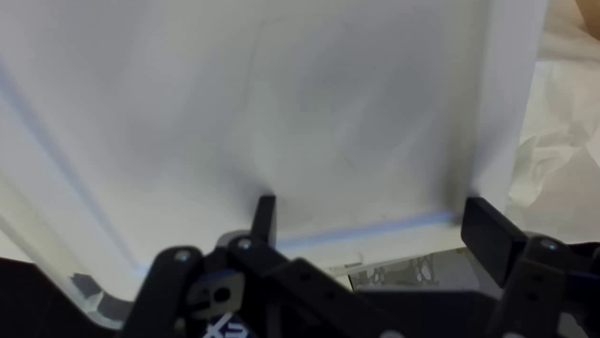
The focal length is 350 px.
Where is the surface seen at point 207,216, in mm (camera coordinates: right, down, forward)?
(-44, 22, 163)

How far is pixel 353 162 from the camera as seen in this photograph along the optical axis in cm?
15.1

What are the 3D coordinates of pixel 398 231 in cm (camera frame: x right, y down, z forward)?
(4.8, 3.0, 16.7)

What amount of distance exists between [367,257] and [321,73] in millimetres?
94

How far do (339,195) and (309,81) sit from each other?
0.054 metres

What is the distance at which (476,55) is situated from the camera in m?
0.129

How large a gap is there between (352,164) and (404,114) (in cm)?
3.0

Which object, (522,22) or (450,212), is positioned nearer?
(522,22)

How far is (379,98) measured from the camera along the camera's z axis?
0.137m

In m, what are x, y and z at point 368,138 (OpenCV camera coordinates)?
(0.029, -0.013, 0.145)

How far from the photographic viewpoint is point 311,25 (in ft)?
0.402

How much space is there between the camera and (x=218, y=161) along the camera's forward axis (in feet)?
0.487

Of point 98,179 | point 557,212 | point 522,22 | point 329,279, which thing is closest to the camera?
point 329,279

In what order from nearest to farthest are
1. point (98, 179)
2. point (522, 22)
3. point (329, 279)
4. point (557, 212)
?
point (329, 279)
point (522, 22)
point (98, 179)
point (557, 212)

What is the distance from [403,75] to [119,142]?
0.380 feet

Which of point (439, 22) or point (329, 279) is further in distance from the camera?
point (439, 22)

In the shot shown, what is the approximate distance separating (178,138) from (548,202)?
0.254 metres

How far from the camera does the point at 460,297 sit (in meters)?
0.094

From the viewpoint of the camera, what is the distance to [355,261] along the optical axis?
17.4 centimetres

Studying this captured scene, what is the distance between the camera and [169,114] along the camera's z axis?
0.137 metres

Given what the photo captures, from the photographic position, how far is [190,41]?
4.86 inches

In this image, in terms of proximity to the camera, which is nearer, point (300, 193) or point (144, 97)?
point (144, 97)

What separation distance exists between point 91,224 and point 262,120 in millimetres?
94
